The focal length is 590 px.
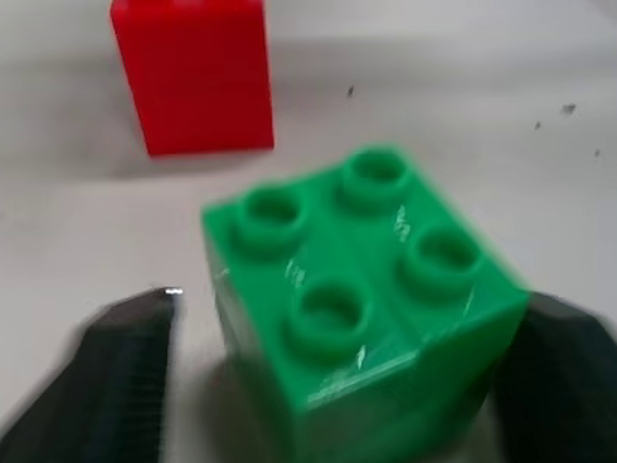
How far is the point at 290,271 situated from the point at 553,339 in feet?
0.124

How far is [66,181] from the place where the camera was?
0.455 feet

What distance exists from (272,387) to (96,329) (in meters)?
0.028

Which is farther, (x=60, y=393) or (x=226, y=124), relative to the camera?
(x=226, y=124)

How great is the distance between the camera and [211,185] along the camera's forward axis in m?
0.137

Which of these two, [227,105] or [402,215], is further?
[227,105]

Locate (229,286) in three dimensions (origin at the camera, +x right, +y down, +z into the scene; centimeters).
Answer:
(-1.1, 0.8, 8.2)

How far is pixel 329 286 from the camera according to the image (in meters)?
0.076

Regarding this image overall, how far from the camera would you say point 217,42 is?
0.405 ft

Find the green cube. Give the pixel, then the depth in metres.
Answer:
(371, 312), 0.072 metres

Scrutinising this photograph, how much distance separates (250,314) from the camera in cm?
7.5

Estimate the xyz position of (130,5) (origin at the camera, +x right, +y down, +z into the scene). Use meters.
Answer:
(-0.036, -0.045, 0.119)

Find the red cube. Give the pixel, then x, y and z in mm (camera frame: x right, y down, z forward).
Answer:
[194, 42], at (-23, -39, 123)

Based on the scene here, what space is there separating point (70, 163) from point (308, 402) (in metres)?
0.102

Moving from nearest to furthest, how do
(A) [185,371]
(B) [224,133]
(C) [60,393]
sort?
(C) [60,393] → (A) [185,371] → (B) [224,133]

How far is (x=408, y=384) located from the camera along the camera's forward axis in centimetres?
7.6

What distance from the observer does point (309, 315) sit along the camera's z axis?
7.7 cm

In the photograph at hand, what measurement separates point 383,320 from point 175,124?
0.082 m

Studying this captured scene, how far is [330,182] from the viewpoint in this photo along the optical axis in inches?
3.63
